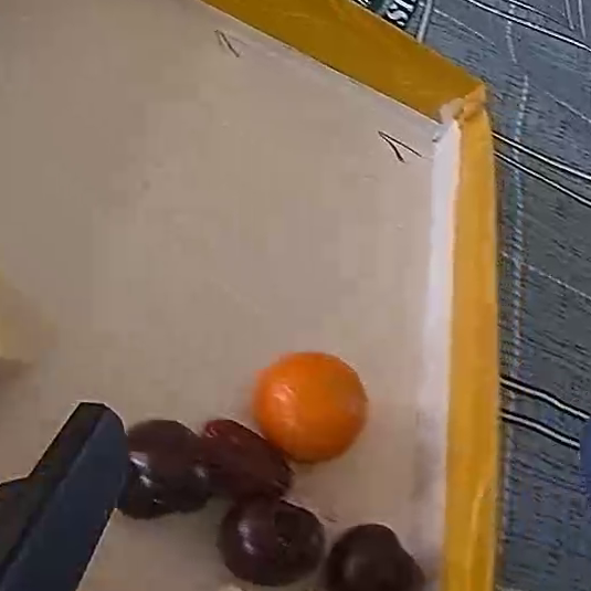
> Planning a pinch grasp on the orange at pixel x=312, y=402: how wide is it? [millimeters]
35 mm.
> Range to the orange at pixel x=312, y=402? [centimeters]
19.5 cm.
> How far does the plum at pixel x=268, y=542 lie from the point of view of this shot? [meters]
0.165 m.
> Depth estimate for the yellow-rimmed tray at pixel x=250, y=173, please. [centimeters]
26.8 cm.
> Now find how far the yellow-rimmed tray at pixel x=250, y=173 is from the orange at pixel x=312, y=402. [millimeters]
107 mm.
